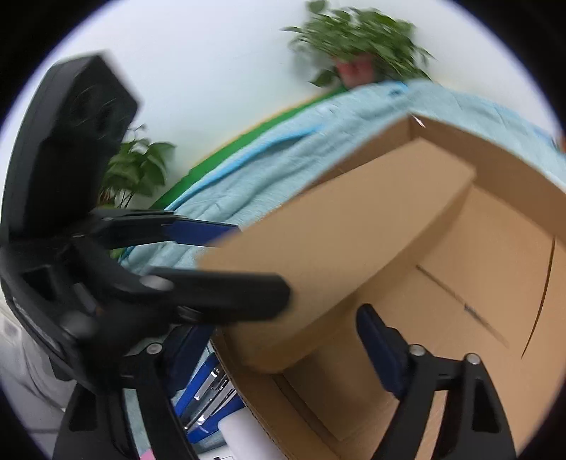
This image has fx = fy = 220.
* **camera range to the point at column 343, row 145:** 14.5 in
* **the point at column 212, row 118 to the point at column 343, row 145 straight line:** 17.7 in
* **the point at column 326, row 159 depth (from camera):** 14.1 in
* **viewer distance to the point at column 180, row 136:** 21.8 in
